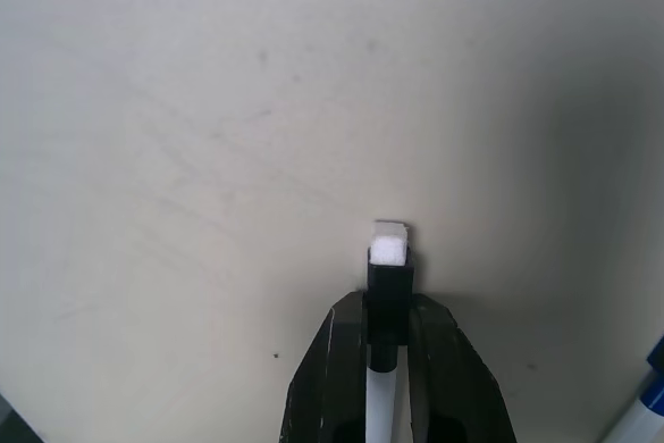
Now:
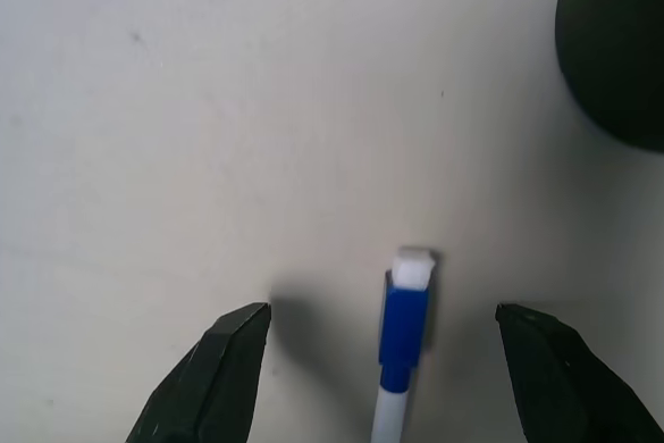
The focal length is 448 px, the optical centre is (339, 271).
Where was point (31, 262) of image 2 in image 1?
[332, 215]
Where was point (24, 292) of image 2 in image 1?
[308, 245]
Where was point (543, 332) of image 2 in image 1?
on the gripper
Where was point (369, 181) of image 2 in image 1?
out of view
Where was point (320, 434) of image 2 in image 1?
[553, 436]
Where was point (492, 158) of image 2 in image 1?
out of view
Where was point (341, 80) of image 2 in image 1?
out of view
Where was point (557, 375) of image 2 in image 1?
on the gripper
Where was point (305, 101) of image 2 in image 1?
out of view
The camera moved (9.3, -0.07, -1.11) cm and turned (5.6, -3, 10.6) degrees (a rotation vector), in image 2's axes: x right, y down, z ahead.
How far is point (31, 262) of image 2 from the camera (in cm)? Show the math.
In image 1: (332, 215)
Lens distortion: small
With the camera's turn undone = (332, 215) rotated by (-5.6, 3, -10.6) degrees = (349, 259)
Parallax in x = 349 - 31 = 318 px
Pixels from centre = 349 - 339 = 10 px
Depth = (focal length · move right - pixels from centre · move ahead) / parallax = (448 · 9.3 - 10 · (-1.11)) / 318 = (4166.4 - (-11.1)) / 318 = 4177.5 / 318 = 13.1 cm
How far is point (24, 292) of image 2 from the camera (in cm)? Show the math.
In image 1: (308, 245)
Lens distortion: small
With the camera's turn undone = (308, 245) rotated by (-5.6, 3, -10.6) degrees = (331, 293)
Parallax in x = 331 - 24 = 307 px
Pixels from centre = 331 - 339 = -8 px
Depth = (focal length · move right - pixels from centre · move ahead) / parallax = (448 · 9.3 - (-8) · (-1.11)) / 307 = (4166.4 - 8.88) / 307 = 4157.52 / 307 = 13.5 cm
